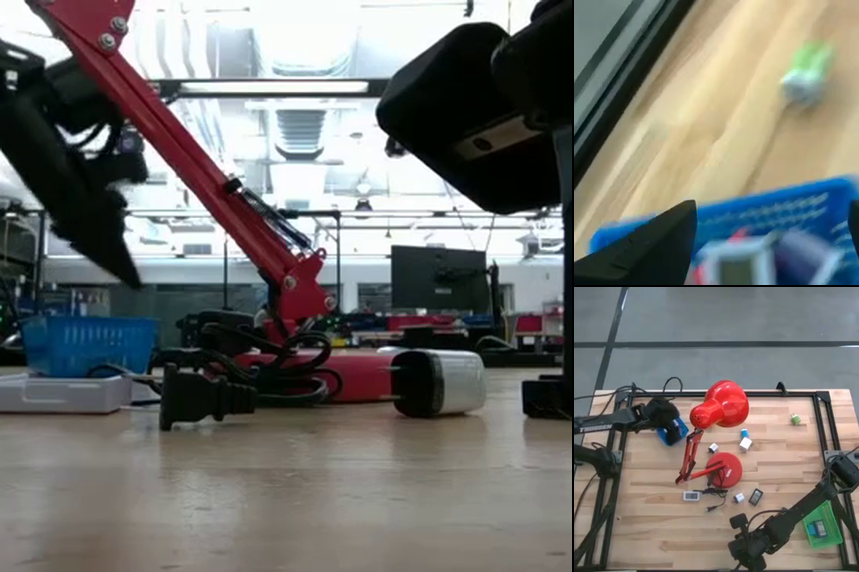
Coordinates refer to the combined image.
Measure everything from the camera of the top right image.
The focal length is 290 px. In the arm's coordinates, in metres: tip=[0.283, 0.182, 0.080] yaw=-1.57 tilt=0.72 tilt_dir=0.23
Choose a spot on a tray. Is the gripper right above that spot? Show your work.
Tray: pixel (818, 206)
Where the gripper would land: (788, 230)
Error right in the image ≈ 0.018 m
Error up in the image ≈ 0.012 m
Image right, in the arm's axes = (cos(yaw), sin(yaw)) = (cos(-1.57), sin(-1.57)) = (0.001, -1.000)
Image up, in the arm's axes = (-sin(yaw), cos(yaw)) = (1.000, 0.001)
Move = error right × image right + error up × image up = 0.018 × (0.001, -1.000) + 0.012 × (1.000, 0.001) = (0.012, -0.018) m
New position = tip + move = (0.283, 0.182) + (0.012, -0.018) = (0.295, 0.164) m
Length of the move = √(0.012² + (-0.018)²) = 0.022 m
Lined up (within 0.02 m)? 0.022 ≥ 0.02, so no
